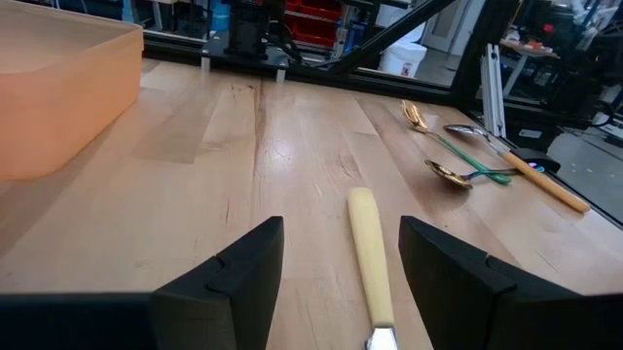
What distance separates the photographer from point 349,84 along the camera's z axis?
491 mm

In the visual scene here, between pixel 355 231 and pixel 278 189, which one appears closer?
pixel 355 231

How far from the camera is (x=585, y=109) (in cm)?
56.1

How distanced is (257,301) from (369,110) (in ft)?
1.263

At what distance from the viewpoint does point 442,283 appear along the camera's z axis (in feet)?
0.252

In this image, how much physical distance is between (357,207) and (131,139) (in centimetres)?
18.7

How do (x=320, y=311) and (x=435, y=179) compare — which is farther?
(x=435, y=179)

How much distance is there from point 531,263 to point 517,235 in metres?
0.031

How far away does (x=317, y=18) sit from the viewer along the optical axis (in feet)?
10.929

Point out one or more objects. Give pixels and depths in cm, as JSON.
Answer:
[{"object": "tabletop", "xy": [243, 146], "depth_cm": 27.7}, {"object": "yellow-handled table knife", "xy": [368, 258], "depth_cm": 18.0}]

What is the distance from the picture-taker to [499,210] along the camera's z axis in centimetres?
27.1

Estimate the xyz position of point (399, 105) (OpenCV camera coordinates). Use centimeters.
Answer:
(13.0, -11.0, 48.0)

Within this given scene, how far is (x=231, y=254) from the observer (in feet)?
0.248

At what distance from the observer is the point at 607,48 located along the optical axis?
20.03 inches

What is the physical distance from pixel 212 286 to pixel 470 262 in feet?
0.183

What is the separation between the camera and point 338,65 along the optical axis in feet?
1.590

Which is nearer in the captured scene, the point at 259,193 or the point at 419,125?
the point at 259,193

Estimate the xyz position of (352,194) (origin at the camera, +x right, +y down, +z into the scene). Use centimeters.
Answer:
(2.8, 1.2, 22.8)
